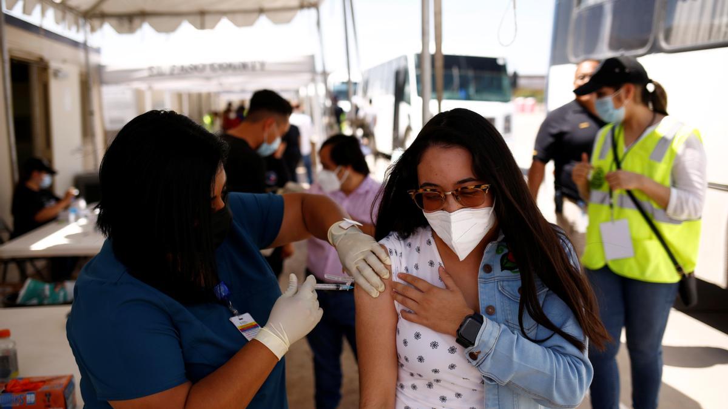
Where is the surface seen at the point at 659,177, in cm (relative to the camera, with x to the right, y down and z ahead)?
(122, -11, 217)

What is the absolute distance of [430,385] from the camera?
123cm

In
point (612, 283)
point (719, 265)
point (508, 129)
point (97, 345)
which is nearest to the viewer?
point (97, 345)

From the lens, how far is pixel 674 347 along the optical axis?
11.6 ft

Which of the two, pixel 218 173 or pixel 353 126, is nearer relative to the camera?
pixel 218 173

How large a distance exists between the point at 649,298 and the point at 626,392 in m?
1.10

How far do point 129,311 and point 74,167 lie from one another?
358 inches

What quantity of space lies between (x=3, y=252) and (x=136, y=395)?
11.0 ft

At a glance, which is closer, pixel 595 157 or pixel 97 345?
pixel 97 345

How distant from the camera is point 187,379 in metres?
1.14

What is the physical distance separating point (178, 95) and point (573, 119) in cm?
1492

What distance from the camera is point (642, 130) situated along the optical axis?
2275 mm

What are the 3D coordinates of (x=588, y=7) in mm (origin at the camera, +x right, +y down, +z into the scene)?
(1885, -1653, 4422)

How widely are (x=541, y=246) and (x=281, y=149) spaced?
486 centimetres

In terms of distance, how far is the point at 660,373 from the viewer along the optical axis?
88.5 inches

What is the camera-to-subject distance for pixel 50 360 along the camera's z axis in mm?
1961

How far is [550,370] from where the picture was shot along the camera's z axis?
1104 mm

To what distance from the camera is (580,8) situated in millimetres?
4582

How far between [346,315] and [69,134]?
8.09 metres

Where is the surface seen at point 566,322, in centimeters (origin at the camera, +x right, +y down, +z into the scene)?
(46, 27, 119)

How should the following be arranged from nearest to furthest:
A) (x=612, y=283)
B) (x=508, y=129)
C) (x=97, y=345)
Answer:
1. (x=97, y=345)
2. (x=612, y=283)
3. (x=508, y=129)

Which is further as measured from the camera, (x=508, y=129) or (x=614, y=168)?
(x=508, y=129)

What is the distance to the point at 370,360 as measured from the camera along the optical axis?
49.9 inches
